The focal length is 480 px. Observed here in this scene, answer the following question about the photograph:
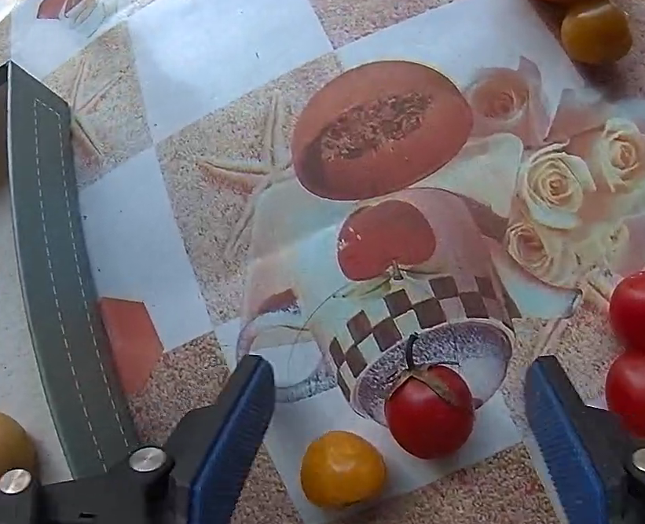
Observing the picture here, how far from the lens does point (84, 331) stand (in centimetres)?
13.3

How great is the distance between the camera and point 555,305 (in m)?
0.118

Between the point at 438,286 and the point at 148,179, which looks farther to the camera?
the point at 148,179

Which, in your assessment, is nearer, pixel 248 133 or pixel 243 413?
pixel 243 413

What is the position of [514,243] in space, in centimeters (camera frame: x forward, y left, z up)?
(12.2, -5.1, 0.5)

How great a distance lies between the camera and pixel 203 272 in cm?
14.1

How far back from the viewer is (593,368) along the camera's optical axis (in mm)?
113

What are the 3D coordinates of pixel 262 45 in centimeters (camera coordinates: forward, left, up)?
(14.8, 2.2, 7.0)

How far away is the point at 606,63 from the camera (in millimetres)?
122

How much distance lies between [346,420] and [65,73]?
0.552ft

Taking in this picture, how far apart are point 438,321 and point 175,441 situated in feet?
0.239

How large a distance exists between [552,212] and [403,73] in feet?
0.197

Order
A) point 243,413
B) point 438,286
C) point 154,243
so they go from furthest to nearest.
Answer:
point 154,243 → point 438,286 → point 243,413

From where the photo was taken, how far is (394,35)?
0.453 feet

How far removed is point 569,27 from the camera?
0.114 metres

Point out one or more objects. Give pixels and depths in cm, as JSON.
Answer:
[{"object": "yellow tomato", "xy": [342, 470], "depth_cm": 10.9}, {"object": "grey-rimmed tray", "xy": [45, 203], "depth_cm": 13.3}, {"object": "red tomato", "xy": [430, 412], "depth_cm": 10.5}]

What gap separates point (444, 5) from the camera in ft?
0.447
